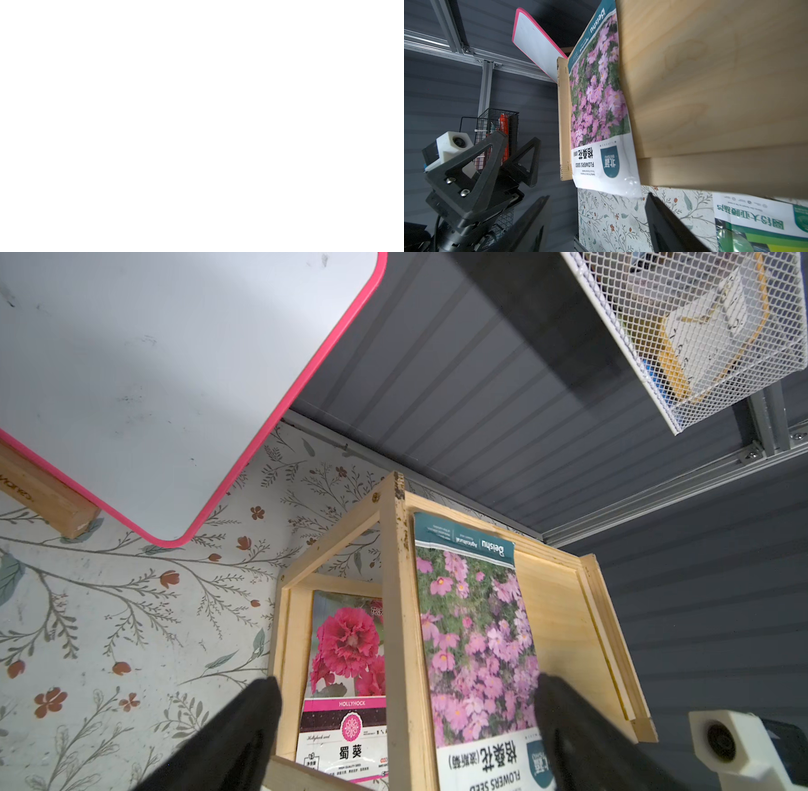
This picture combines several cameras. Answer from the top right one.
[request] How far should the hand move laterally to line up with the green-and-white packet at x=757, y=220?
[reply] right 8.6 in
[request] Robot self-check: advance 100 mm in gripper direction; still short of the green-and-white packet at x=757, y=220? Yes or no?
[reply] no
